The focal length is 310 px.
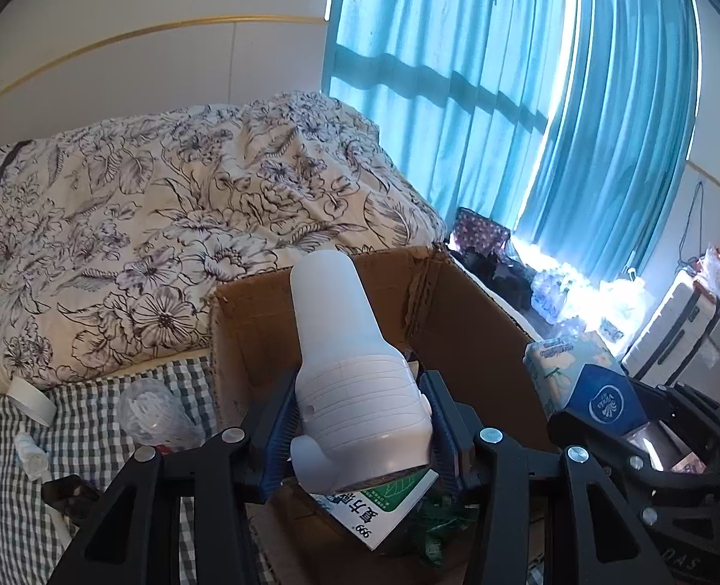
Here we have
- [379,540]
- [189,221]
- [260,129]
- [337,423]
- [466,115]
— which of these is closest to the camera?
[337,423]

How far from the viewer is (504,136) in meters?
1.485

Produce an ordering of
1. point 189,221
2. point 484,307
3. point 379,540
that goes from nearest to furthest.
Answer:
point 379,540
point 484,307
point 189,221

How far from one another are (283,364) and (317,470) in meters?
0.251

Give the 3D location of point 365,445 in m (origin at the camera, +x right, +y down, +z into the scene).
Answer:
(0.001, 0.041, 0.076)

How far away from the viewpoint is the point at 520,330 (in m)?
0.222

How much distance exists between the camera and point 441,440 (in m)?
0.081

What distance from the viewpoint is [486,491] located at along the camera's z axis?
0.060 metres

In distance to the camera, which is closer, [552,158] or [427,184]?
[427,184]

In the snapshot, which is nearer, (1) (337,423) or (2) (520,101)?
(1) (337,423)

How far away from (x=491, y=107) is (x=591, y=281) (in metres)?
1.216

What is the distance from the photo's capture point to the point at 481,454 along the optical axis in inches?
2.79

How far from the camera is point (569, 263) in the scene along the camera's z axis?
1737 millimetres

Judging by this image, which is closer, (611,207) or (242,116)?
(242,116)

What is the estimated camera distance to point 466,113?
1292 mm

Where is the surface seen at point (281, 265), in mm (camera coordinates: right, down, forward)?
(-99, -34, 379)

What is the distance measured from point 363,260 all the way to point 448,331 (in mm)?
116

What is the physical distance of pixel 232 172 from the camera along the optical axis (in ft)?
1.432

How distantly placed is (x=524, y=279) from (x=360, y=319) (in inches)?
67.58

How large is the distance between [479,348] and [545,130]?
6.656 feet

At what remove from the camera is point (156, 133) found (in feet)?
1.493

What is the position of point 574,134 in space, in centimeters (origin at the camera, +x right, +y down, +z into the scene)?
(137.1, -102.1, 142.1)
